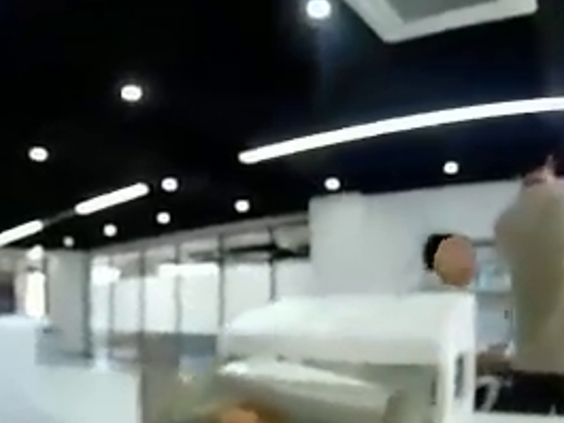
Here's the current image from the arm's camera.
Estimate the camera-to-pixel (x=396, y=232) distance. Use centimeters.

514 cm.

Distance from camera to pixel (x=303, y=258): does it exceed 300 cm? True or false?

True.

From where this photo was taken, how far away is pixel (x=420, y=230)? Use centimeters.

Roughly 503 cm.

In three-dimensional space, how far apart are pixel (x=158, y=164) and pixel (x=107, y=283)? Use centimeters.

Roughly 169 cm in a straight line.

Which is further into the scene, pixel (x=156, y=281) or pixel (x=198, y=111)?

Pixel (x=156, y=281) is further away.

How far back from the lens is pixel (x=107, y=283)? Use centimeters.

I'd say 517 cm.

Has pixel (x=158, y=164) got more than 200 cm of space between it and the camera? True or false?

True.

